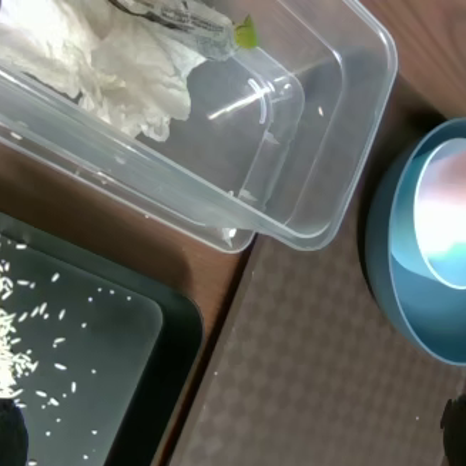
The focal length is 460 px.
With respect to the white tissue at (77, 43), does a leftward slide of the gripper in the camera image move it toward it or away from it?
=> Toward it
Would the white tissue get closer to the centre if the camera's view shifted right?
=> No
